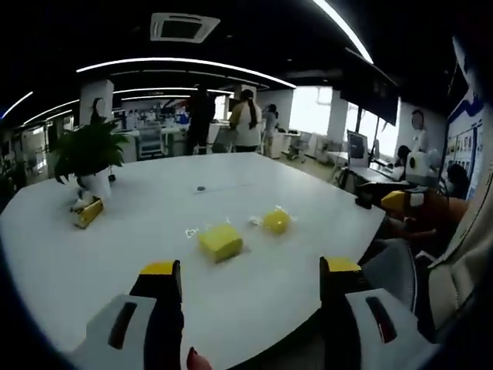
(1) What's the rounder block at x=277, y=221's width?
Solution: 7.5 cm
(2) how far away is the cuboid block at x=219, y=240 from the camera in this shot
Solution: 35.0 cm
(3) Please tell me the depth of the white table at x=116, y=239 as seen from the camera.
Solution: 31.8 cm
